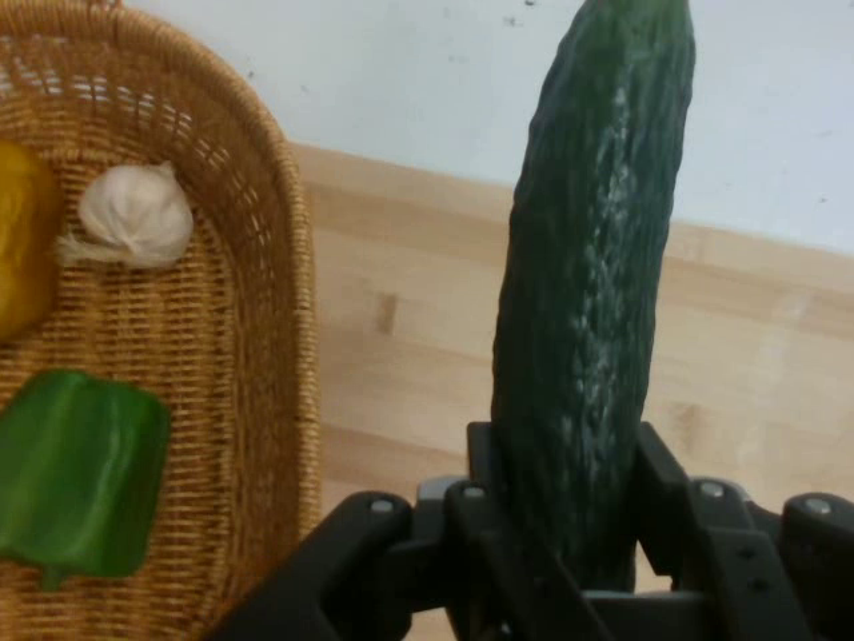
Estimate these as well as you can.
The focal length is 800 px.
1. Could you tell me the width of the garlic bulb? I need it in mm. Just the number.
50
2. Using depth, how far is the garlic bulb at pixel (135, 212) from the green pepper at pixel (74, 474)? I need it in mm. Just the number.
117
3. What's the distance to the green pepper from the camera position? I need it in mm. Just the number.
323
